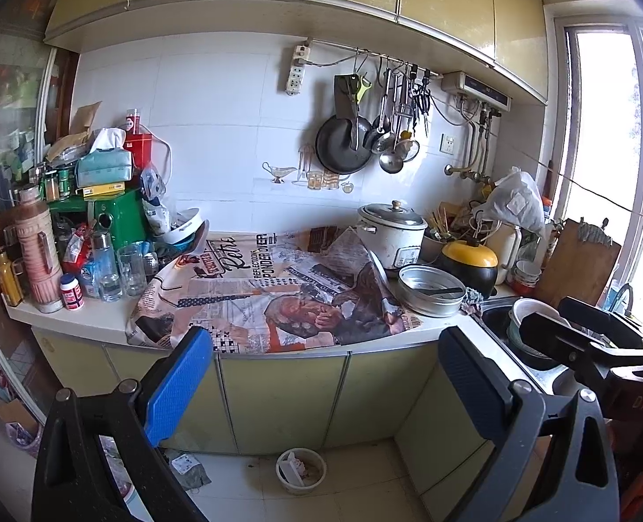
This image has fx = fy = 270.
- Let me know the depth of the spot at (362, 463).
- 35.0 inches from the camera.
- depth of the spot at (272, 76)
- Estimated at 30.9 inches.
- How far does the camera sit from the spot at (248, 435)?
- The depth is 30.4 inches.
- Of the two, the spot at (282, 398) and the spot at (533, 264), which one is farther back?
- the spot at (533, 264)
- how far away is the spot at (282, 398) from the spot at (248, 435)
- Around 10.4 inches, point to point.
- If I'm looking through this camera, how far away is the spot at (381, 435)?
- Depth: 37.2 inches.
